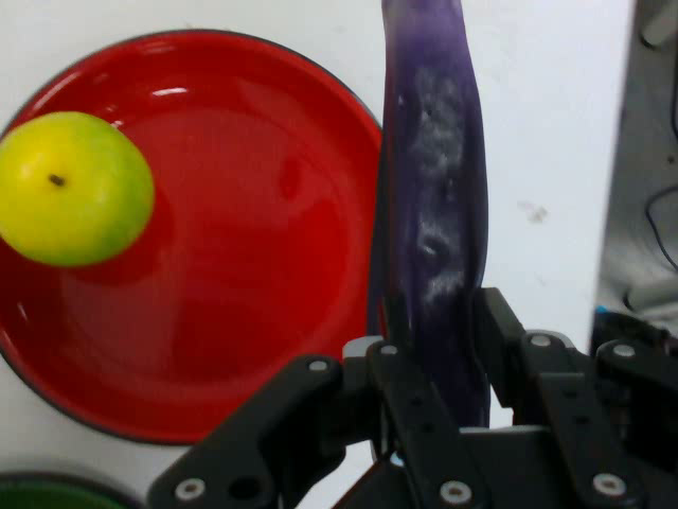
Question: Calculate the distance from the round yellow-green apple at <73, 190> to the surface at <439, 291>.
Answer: 21.3 centimetres

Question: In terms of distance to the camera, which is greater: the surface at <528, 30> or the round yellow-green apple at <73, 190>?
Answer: the surface at <528, 30>

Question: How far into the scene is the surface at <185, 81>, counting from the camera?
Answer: 40.8 centimetres

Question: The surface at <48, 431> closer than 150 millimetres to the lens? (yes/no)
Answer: no

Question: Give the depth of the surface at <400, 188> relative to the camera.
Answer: 19.7 centimetres

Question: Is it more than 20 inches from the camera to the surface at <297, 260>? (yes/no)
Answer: no

